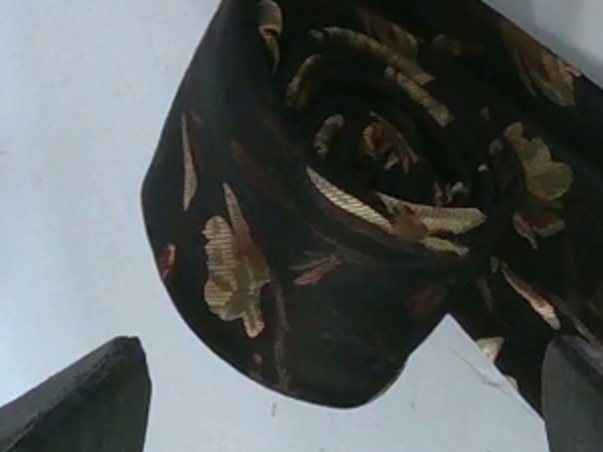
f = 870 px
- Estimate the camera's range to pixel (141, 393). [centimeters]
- Somewhere near 14.4 cm.
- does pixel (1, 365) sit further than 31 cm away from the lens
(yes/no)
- Yes
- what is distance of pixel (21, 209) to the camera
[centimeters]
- The camera is 35.7 cm from pixel (21, 209).
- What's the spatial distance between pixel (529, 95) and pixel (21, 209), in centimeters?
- 23.4 cm or so.
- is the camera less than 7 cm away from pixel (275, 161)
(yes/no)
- No
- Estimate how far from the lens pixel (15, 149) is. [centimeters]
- About 34.7 cm from the camera.
